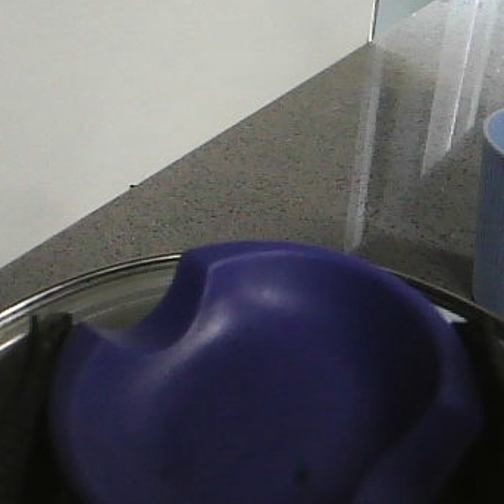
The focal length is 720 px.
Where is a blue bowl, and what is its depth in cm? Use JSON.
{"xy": [288, 404], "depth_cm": 9.7}
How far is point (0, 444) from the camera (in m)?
0.075
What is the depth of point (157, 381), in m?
0.096
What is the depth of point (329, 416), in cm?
9.6
